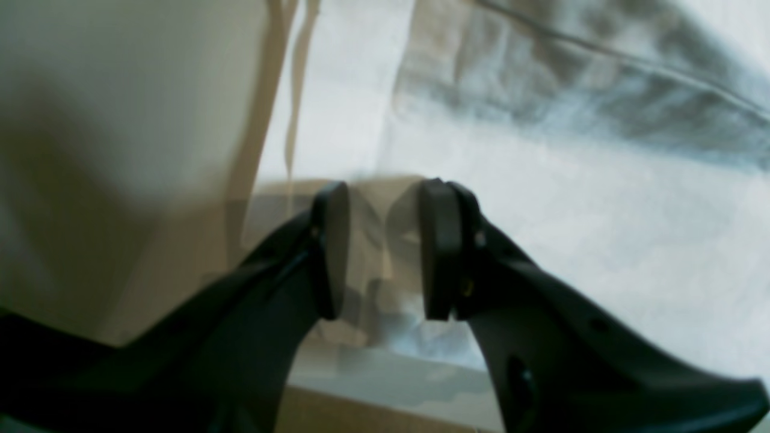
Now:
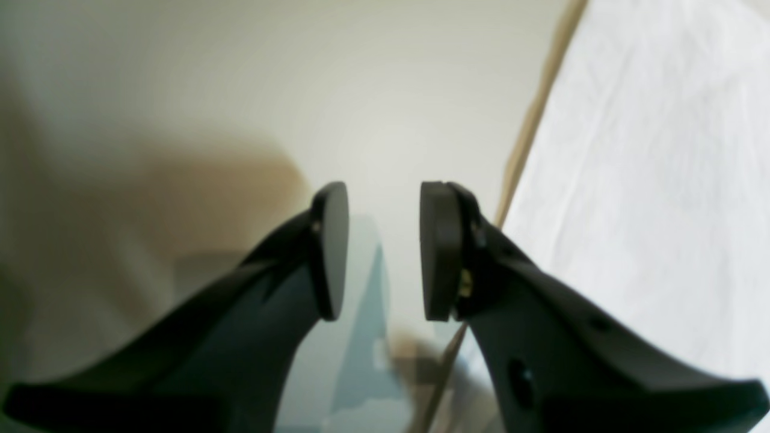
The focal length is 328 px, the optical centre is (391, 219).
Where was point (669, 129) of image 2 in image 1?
out of view
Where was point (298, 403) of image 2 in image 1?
[162, 125]
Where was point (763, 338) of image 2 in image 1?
out of view
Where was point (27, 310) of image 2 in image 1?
out of view
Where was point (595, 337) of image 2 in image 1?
on the gripper
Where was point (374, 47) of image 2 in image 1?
out of view
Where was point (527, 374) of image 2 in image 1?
on the gripper
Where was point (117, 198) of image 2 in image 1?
out of view
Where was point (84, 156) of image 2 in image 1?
out of view
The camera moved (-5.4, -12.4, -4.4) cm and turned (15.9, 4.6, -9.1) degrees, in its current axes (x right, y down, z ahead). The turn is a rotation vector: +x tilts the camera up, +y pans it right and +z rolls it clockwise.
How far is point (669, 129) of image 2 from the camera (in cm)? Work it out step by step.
Match in image 1: out of view, so can't triangulate
Estimated depth ≈ 17.4 cm
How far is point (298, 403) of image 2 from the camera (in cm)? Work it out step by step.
Match in image 1: (162, 125)
Lens distortion: small
With the camera's turn undone = (162, 125) rotated by (-15.9, -4.6, 9.1) degrees = (146, 179)
Shift in y = 179 - 403 = -224 px
Pixels from centre = 179 - 219 = -40 px
Depth = (focal length · move down - pixels from centre · move ahead) / shift = (328 · (-12.4) - (-40) · (-4.4)) / (-224) = (-4067.2 - 176) / (-224) = -4243.2 / (-224) = 18.9 cm
